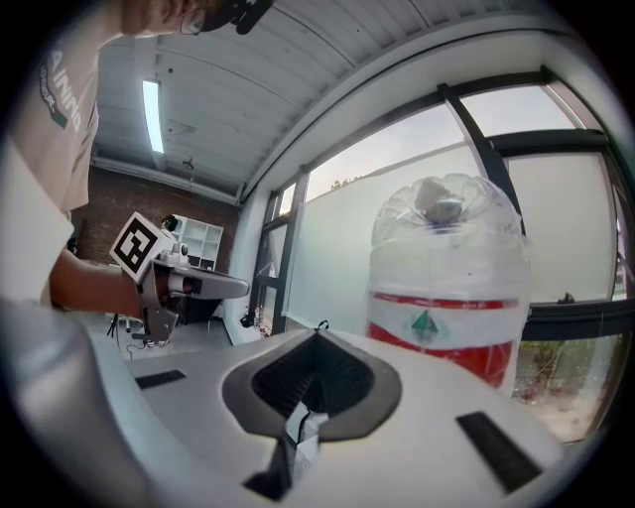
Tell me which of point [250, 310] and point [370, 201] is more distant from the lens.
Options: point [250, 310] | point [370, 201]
point [250, 310]
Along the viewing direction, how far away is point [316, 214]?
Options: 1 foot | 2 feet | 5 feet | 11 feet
5 feet
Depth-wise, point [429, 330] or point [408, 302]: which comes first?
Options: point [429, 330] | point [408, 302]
point [429, 330]
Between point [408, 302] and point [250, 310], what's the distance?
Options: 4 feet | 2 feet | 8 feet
8 feet
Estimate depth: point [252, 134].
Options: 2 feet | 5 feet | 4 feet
5 feet
